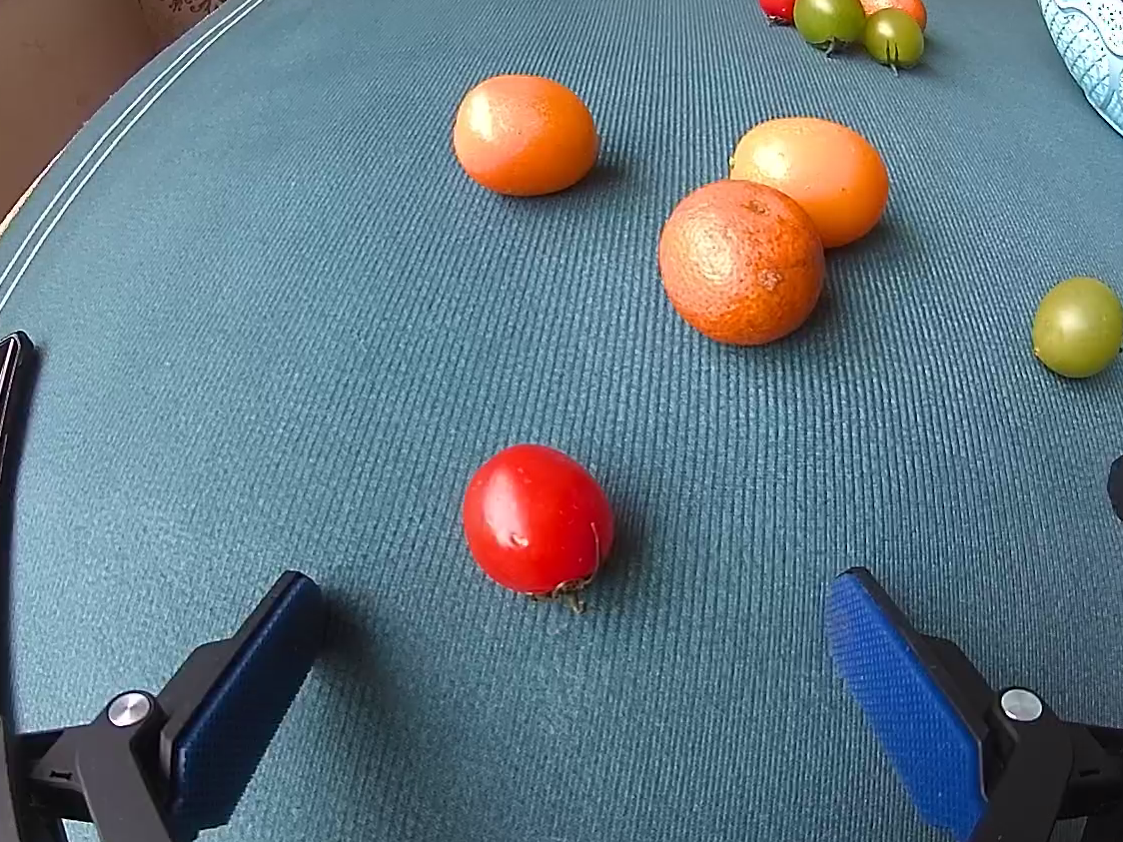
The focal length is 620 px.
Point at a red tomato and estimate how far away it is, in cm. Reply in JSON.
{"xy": [538, 518], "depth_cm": 10.1}
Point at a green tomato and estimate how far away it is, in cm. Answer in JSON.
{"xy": [1079, 327], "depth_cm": 12.0}
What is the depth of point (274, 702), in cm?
8.6
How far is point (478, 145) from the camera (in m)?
0.159
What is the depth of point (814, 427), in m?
0.133
